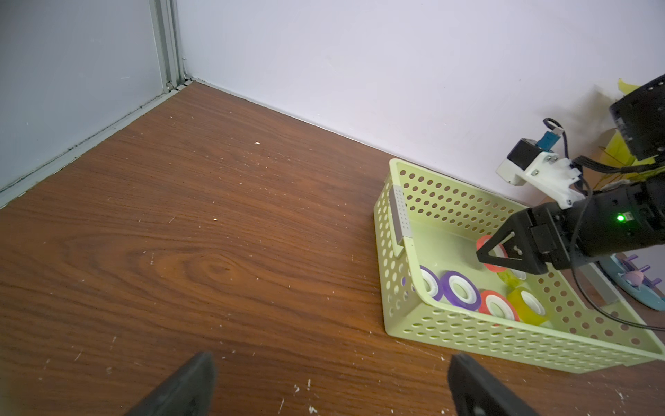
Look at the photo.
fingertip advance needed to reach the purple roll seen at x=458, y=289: 180 mm
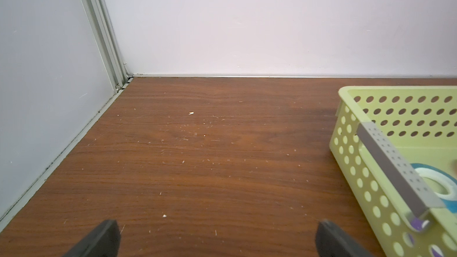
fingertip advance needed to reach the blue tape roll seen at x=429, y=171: 115 mm
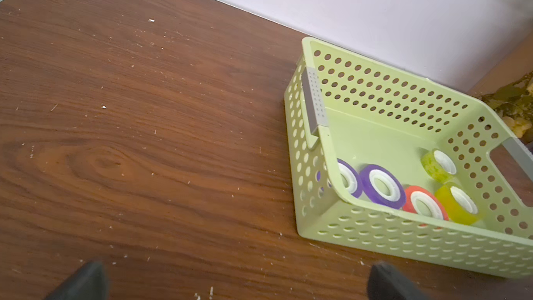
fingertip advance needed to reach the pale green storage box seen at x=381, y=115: 288 mm
